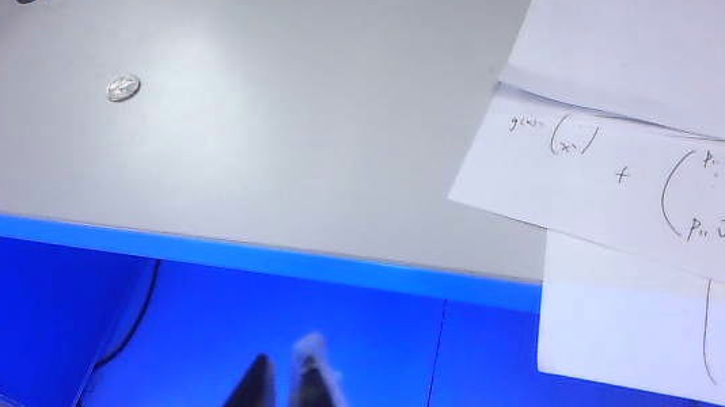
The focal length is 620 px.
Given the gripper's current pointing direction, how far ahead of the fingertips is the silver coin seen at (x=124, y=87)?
0.235 m.

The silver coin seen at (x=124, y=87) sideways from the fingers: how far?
0.115 m to the left.

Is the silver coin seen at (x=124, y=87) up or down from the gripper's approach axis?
Down.

